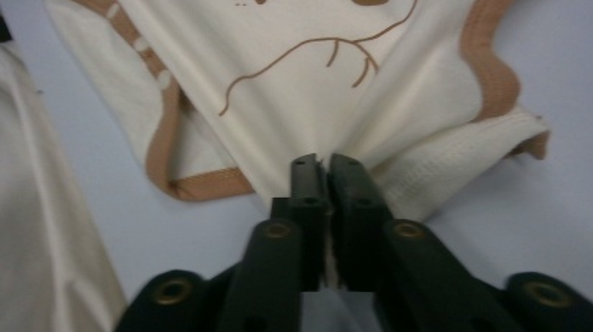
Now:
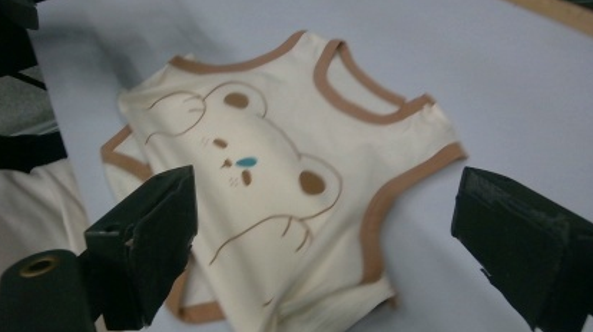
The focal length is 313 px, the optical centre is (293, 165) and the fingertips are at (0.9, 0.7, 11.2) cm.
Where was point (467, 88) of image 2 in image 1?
out of view
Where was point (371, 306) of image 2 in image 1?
[508, 148]
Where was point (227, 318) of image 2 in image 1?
[250, 188]
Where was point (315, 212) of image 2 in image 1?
[378, 30]
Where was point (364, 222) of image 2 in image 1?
[466, 33]
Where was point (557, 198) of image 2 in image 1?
out of view
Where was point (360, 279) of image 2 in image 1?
[477, 112]
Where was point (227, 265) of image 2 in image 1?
[245, 114]
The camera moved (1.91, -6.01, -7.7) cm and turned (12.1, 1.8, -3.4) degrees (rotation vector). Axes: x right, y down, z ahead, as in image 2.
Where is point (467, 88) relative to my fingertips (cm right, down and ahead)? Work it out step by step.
Match in image 1: out of view, so can't triangulate
Depth by eye ~ 28.9 cm
Right of the camera ~ 16.3 cm
Down from the camera ~ -7.2 cm
Offset = (right, down, depth) - fingertips = (16.3, -7.2, 28.9) - (0.9, 0.7, 11.2) = (15.4, -7.9, 17.7) cm
Would closing now pinch that exact spot? no
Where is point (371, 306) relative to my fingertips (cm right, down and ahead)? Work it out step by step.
Match in image 1: (508, 148)
Lens distortion: small
Without the rotation = (508, 148) rotated by (-12.1, -1.8, 3.4) degrees = (496, 227)
Disparity in x = 496 - 371 = 125 px
Pixels from centre = 496 - 293 = 203 px
Depth = (focal length * move right - pixels from centre * move ahead) / disparity = (313 * 1.91 - 203 * (-7.7)) / 125 = (597.83 - (-1563.1)) / 125 = 2160.93 / 125 = 17.3 cm
Right of the camera = (x - centre x) * depth / focal length = (371 - 293) * 17.3 / 313 = 4.3 cm
Down from the camera = (y - centre y) * depth / focal length = (306 - 165) * 17.3 / 313 = 7.8 cm
Offset = (right, down, depth) - fingertips = (4.3, 7.8, 17.3) - (0.9, 0.7, 11.2) = (3.4, 7.1, 6.1) cm
Would closing now pinch that exact spot? no
